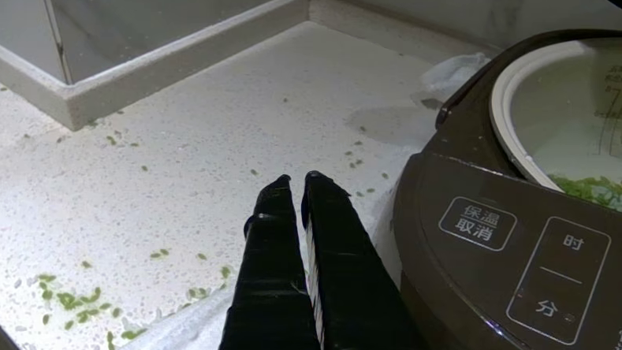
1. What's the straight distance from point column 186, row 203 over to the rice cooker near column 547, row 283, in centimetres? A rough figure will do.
about 35cm
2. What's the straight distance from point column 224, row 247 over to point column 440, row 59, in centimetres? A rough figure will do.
about 42cm
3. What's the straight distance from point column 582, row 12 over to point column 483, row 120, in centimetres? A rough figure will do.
about 39cm
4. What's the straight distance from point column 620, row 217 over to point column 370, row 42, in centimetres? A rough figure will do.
about 60cm
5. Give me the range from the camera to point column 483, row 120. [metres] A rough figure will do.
about 0.30m
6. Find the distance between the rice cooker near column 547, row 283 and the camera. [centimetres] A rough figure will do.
about 16cm
